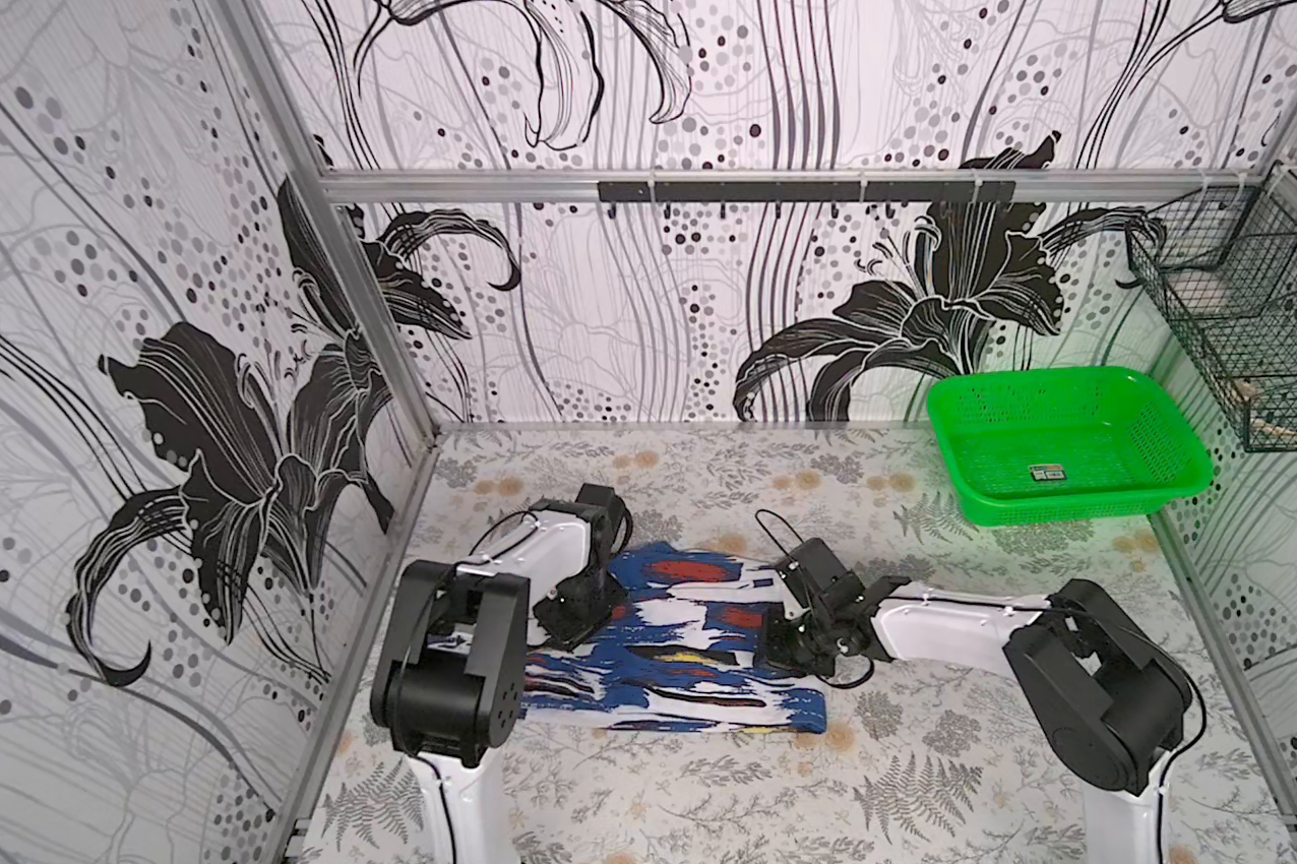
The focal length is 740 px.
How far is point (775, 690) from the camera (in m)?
0.925
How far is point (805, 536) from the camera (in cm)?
109.9
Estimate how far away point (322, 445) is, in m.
0.985
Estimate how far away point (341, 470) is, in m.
1.024
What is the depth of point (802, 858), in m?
0.818
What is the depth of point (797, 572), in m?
0.798
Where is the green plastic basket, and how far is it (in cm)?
(1012, 453), 118.5 cm
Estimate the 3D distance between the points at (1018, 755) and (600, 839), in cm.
49.7
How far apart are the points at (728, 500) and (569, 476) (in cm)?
25.5
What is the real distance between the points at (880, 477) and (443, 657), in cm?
77.2
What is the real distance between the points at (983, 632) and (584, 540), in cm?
37.8
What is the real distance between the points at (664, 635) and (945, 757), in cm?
37.8
